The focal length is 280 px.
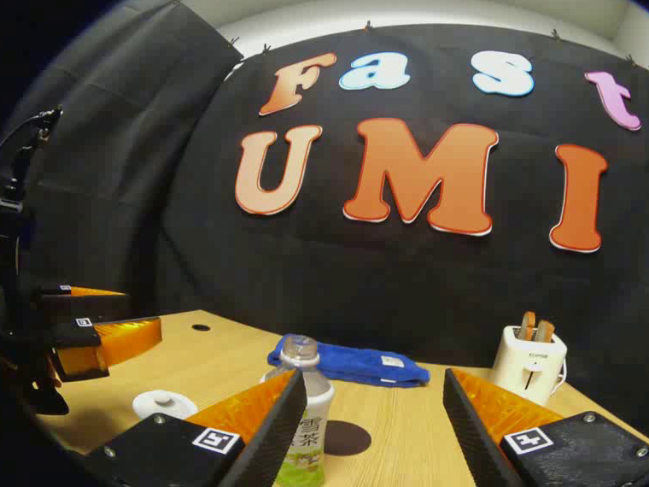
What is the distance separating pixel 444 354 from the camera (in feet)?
1.69

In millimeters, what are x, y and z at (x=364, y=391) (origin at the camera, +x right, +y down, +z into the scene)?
(59, 296, 413)

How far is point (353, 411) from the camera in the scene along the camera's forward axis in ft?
1.14

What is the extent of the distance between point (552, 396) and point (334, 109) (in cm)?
94.9

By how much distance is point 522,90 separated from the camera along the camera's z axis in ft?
1.50

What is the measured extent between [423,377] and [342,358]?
0.533 ft

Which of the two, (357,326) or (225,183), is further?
(225,183)

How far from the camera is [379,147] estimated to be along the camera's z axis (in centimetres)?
59.5

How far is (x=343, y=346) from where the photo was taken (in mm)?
608

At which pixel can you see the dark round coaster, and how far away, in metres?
(348,437), 0.272 metres

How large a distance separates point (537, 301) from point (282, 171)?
0.72 m

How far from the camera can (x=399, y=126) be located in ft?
1.91

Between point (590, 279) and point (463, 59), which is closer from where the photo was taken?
point (590, 279)

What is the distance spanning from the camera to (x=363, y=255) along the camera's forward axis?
0.59 metres

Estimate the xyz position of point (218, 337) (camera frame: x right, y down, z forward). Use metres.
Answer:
(-0.270, 0.253, 0.597)

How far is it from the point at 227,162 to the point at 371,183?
0.51m

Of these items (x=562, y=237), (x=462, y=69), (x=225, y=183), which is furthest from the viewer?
(x=225, y=183)

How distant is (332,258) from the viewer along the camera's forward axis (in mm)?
625
